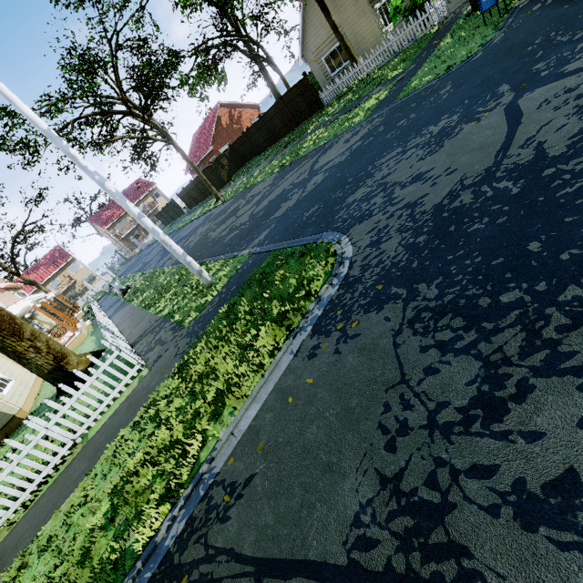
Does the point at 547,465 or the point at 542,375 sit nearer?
the point at 547,465

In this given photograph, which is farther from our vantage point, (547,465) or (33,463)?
(33,463)

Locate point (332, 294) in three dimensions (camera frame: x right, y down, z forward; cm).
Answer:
(62, 5, 433)

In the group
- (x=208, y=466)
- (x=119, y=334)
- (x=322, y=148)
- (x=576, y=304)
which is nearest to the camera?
(x=576, y=304)

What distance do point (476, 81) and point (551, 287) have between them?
6594mm

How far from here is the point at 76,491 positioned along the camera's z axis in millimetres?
4984

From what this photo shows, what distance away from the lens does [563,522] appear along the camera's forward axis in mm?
1531

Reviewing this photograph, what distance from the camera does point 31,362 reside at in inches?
363

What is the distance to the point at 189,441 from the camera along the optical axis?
150 inches

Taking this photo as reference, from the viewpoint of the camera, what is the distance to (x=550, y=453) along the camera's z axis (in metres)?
1.74

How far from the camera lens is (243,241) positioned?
9938 mm

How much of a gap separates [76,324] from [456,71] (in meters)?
24.3

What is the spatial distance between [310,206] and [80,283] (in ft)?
192

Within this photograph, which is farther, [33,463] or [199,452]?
[33,463]

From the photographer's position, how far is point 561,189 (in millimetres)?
3018

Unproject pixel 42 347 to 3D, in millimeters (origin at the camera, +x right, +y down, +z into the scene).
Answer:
(-8019, 1803, 9383)

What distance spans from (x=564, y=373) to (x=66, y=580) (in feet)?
18.9

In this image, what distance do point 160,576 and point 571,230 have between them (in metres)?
5.09

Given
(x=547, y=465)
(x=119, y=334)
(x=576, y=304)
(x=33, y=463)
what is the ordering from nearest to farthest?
(x=547, y=465)
(x=576, y=304)
(x=33, y=463)
(x=119, y=334)

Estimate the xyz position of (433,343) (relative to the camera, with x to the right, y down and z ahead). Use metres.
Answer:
(1.33, 0.49, 2.73)

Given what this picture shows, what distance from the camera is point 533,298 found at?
243cm

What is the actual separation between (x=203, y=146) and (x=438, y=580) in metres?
44.0

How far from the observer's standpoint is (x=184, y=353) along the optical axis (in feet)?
19.7
